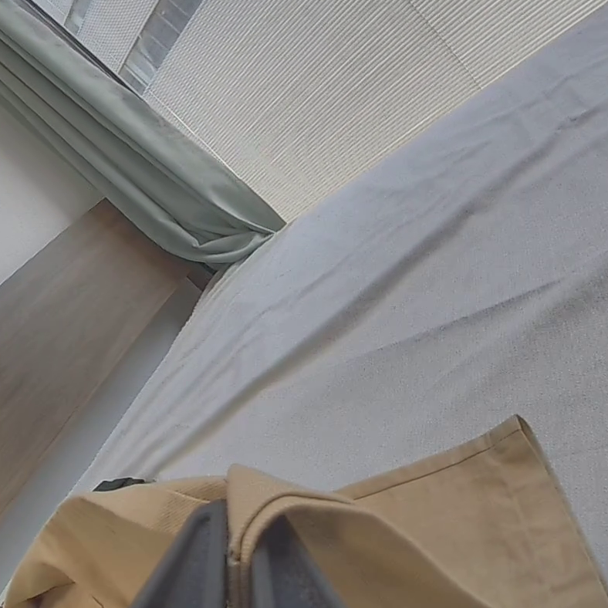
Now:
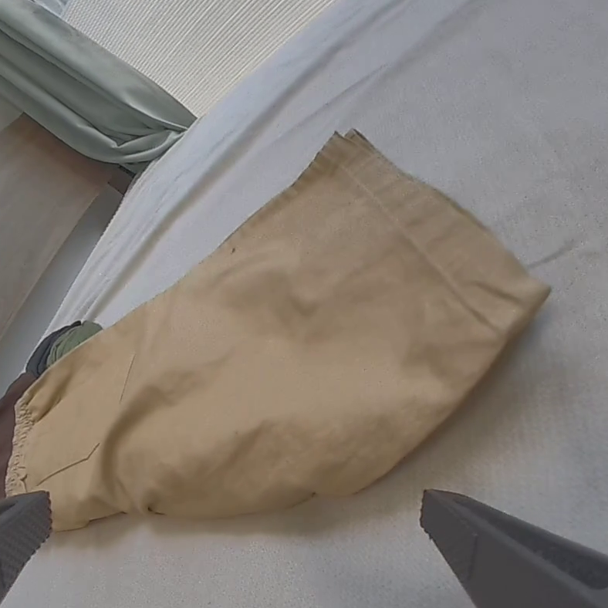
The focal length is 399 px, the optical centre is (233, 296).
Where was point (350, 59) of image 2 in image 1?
[489, 237]
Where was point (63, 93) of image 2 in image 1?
[147, 185]
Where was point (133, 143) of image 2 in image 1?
[215, 243]
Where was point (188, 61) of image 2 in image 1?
[279, 162]
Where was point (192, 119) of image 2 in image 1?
[279, 224]
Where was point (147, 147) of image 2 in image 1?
[230, 249]
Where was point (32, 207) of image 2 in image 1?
[106, 301]
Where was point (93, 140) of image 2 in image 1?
[175, 236]
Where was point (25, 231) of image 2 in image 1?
[96, 325]
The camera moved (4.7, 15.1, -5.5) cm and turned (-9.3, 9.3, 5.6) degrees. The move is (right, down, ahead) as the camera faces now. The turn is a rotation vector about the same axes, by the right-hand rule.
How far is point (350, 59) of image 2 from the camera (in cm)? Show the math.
In image 1: (489, 237)
Lens distortion: too large to triangulate
Depth by eye ≈ 44.1 cm
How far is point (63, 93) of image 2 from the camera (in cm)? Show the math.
In image 1: (147, 185)
Lens distortion: too large to triangulate
Depth by eye ≈ 113.4 cm
